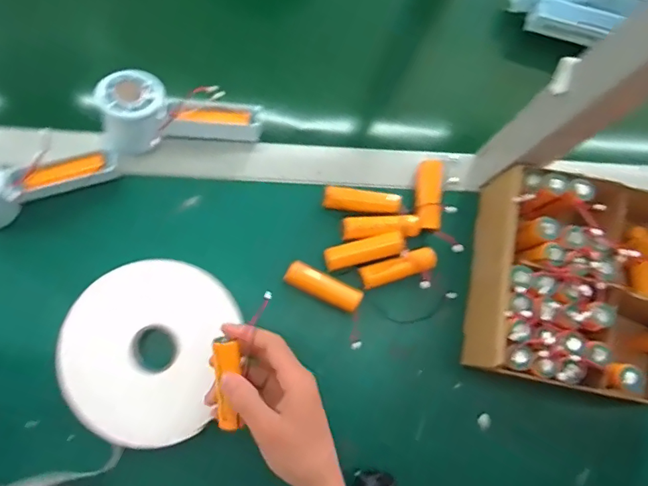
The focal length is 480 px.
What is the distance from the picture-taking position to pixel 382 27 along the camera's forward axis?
1035mm

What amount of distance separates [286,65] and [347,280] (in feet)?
2.519

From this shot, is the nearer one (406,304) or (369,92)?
(406,304)

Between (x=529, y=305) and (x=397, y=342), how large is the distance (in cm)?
12.1

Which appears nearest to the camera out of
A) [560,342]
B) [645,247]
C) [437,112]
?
[560,342]

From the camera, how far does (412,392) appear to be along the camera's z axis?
46.0 cm

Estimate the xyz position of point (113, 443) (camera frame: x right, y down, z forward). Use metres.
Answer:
(-0.187, 0.179, 0.412)

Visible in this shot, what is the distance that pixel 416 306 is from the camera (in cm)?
46.9

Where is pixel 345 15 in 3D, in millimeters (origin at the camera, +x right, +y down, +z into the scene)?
(44, -485, 1025)

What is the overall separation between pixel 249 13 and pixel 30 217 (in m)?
0.737

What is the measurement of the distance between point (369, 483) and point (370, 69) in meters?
0.880

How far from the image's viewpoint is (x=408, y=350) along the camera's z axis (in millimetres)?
466

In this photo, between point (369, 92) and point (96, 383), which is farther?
point (369, 92)

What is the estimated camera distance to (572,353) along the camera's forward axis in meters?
0.409

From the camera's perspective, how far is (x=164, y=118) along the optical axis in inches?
17.65

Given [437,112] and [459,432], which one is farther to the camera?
[437,112]

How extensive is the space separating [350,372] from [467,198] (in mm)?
216

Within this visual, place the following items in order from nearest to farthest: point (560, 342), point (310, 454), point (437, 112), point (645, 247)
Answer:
point (310, 454)
point (560, 342)
point (645, 247)
point (437, 112)

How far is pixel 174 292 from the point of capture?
43.1 cm

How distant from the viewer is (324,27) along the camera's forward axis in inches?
40.87

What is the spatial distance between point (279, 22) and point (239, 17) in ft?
0.284

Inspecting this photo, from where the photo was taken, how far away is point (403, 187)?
0.495 metres

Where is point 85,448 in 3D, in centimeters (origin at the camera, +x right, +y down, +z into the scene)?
(-21.3, 18.4, 41.3)
